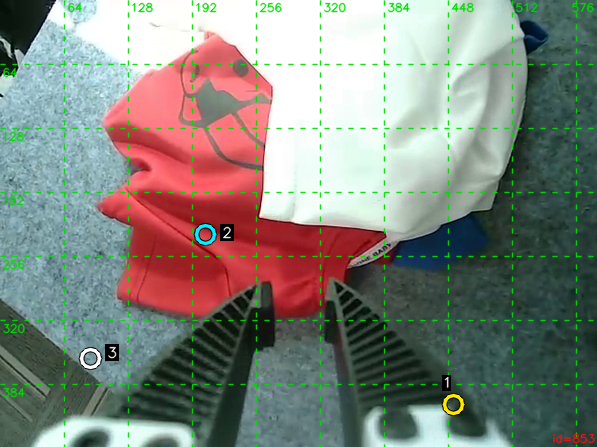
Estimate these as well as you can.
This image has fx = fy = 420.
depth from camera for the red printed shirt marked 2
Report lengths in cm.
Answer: Roughly 26 cm
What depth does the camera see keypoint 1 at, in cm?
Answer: Roughly 8 cm
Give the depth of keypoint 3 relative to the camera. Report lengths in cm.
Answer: Roughly 31 cm
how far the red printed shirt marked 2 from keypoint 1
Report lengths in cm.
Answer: Roughly 20 cm
